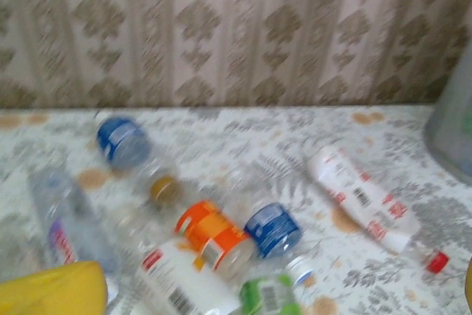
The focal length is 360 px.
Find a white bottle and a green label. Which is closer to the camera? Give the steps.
White bottle: pixel (388, 221), depth ≈ 51.3 cm
Green label: pixel (270, 305), depth ≈ 35.4 cm
Compare the depths: 35.4 < 51.3
Closer: green label
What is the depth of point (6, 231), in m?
0.416
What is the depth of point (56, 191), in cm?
41.8
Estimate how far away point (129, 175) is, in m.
0.495
